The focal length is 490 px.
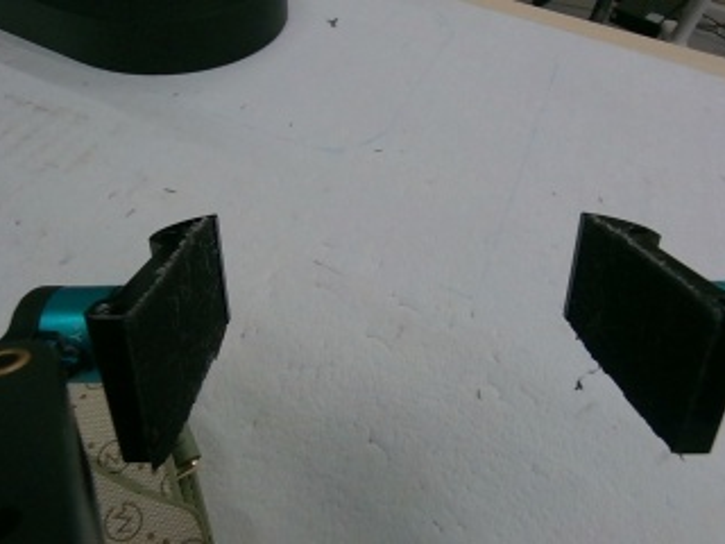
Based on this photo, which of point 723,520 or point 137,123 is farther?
point 137,123

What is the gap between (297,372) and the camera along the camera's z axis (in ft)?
0.566

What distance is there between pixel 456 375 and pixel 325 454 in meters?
0.054

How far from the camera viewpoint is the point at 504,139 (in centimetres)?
26.4

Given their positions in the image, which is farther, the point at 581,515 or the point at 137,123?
the point at 137,123

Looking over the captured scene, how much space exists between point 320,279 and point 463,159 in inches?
4.13

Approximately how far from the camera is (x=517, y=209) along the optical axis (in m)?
0.231

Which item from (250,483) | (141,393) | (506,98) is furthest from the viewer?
(506,98)

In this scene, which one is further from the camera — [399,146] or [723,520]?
[399,146]

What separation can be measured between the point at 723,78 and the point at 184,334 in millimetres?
408

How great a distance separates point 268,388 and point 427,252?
8.8cm

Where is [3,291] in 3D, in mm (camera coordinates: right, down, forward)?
(-135, 7, 182)

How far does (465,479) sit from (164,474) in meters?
0.093

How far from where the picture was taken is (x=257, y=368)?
172 mm

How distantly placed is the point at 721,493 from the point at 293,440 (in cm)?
13.9

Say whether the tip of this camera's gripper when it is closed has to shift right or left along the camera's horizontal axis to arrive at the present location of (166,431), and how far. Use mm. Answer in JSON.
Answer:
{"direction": "left", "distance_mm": 40}

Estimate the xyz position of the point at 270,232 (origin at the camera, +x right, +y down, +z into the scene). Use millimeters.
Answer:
(-39, -17, 211)

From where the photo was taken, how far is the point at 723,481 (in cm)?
16.1

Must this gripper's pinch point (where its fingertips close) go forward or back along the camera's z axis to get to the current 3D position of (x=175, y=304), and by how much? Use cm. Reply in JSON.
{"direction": "back", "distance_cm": 2.7}

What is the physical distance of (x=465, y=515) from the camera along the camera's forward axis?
0.148 metres

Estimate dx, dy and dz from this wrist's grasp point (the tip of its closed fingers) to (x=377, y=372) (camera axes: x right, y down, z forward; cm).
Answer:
(-0.2, 2.9, 6.3)

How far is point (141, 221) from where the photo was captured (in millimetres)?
209

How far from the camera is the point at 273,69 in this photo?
28.8cm

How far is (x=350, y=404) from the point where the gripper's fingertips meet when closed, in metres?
0.068

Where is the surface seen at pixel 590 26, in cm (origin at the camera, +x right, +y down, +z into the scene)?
(16.7, -18.0, 36.0)

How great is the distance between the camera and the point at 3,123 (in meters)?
0.240

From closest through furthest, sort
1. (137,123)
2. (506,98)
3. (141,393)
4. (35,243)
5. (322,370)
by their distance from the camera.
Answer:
(141,393) < (322,370) < (35,243) < (137,123) < (506,98)
